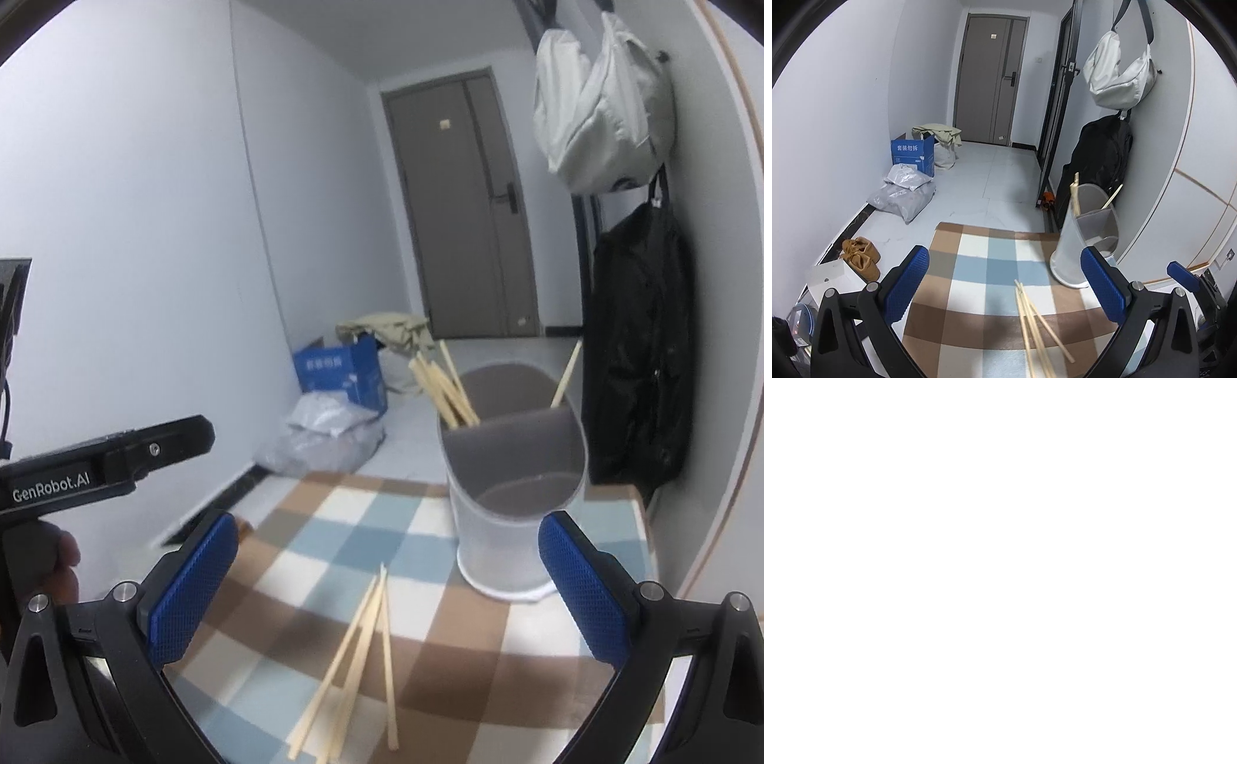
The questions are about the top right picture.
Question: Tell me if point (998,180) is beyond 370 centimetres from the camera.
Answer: no

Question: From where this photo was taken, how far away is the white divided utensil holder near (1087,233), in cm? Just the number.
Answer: 29.3

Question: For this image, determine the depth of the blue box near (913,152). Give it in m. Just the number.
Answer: 1.136

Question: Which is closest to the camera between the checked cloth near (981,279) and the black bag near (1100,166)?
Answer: checked cloth

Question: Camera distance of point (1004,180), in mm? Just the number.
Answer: 1589

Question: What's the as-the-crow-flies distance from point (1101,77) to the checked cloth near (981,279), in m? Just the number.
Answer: 0.614

